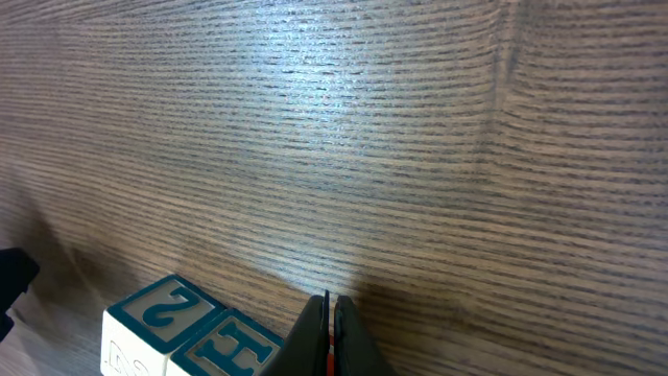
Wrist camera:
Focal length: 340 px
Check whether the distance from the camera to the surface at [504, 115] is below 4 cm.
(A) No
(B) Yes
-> (A)
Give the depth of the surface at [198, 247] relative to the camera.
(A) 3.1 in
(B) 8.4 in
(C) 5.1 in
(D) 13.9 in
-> (C)
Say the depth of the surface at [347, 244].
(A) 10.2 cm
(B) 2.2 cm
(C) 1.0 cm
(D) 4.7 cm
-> (A)
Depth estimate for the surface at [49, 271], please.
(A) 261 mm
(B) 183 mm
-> (B)
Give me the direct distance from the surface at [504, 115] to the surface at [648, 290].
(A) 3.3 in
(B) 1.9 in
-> (B)
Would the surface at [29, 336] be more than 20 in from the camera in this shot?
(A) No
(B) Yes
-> (A)
